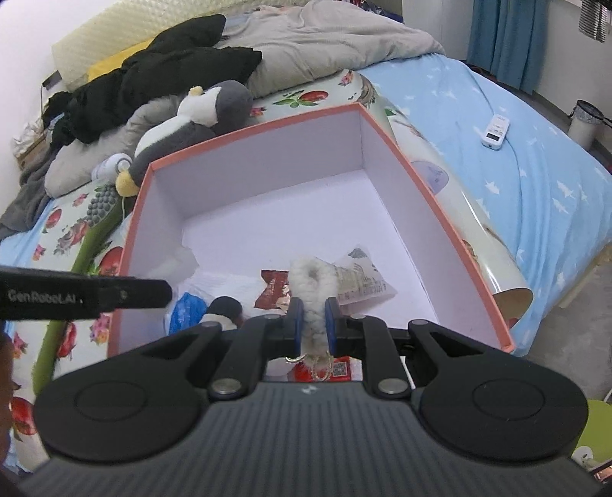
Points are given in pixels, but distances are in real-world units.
Query: How far do you reckon point (x=284, y=156) is from point (x=443, y=150)? Reply in plain English.
Result: It comes to 10.8 in.
Query: what is the distance from camera to point (x=294, y=13) minus the distance to the printed packet located at (x=363, y=281)
Reply in plain English. (Use 'null' if it's out of view.)
Result: Roughly 24.5 in.
Query: i need the depth for point (x=500, y=74)
Reply in plain English.
Result: It's roughly 60.4 in from the lens.
